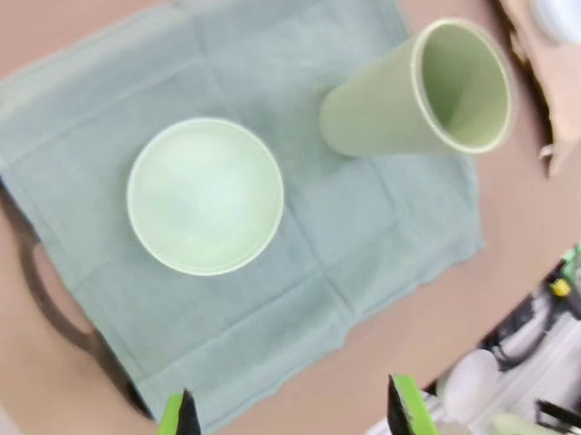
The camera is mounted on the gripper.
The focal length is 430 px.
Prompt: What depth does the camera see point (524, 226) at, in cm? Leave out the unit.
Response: 50.3

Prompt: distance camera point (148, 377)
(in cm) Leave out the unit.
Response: 33.9

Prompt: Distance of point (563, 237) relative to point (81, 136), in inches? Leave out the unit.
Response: 24.0

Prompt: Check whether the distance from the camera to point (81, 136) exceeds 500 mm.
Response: no

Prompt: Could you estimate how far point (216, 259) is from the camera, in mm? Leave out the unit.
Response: 322

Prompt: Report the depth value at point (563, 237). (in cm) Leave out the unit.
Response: 53.8

